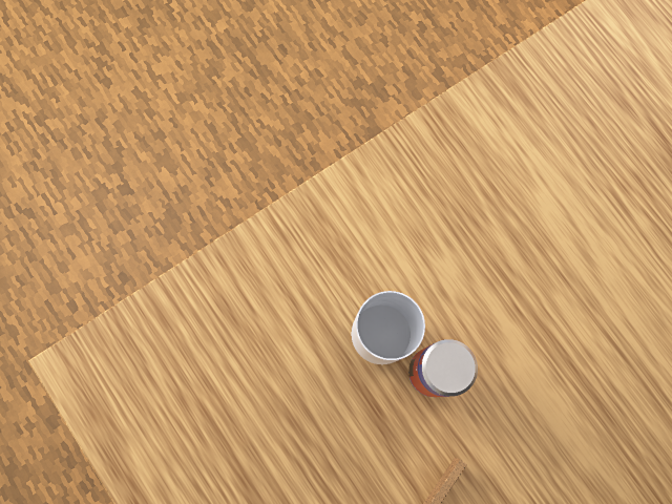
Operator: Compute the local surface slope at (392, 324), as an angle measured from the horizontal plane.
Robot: Roughly 0°
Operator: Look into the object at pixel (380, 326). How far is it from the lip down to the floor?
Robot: Roughly 11 cm
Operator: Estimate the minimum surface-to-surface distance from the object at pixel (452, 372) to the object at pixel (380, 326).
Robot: Roughly 1 cm
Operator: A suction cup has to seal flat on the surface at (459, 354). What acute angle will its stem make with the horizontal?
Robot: Roughly 90°
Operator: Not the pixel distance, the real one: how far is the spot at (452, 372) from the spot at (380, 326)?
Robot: Roughly 15 cm
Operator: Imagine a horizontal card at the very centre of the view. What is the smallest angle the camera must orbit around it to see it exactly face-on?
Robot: Roughly 12°
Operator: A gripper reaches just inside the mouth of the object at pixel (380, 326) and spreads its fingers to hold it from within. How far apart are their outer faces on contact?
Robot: Roughly 8 cm
